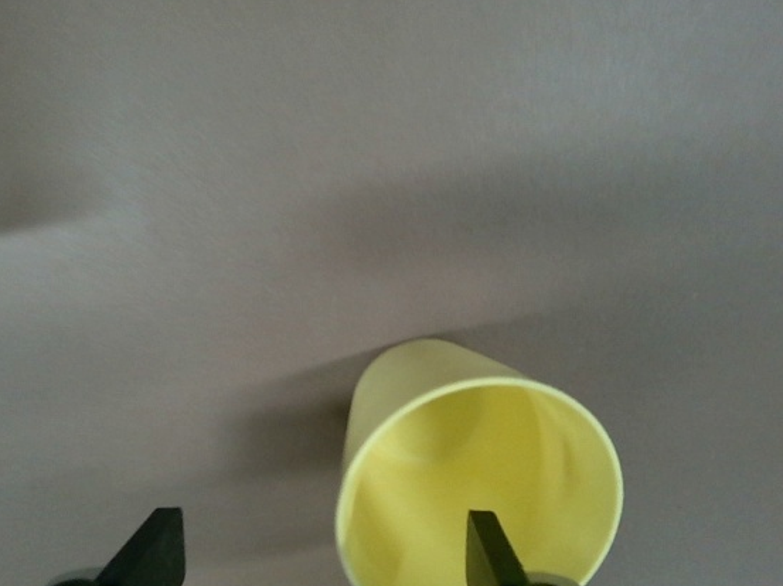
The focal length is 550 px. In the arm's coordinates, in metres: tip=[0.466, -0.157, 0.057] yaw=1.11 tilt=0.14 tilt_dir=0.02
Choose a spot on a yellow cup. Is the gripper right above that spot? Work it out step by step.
Yellow cup: pixel (453, 433)
Where the gripper would land: (323, 465)
Error right in the picture: about 0.052 m
Error up in the picture: about 0.012 m
Picture right, in the arm's axes = (cos(yaw), sin(yaw)) = (cos(1.11), sin(1.11)) = (0.445, 0.896)
Picture up, in the arm's axes = (-sin(yaw), cos(yaw)) = (-0.896, 0.445)
Move = error right * picture right + error up * picture up = 0.052 * (0.445, 0.896) + 0.012 * (-0.896, 0.445) = (0.012, 0.052) m
Goal = tip + move = (0.466, -0.157) + (0.012, 0.052) = (0.478, -0.105) m
Length of the move = sqrt(0.012^2 + 0.052^2) = 0.053 m
Lined up (within 0.02 m)? 0.053 >= 0.02, so no
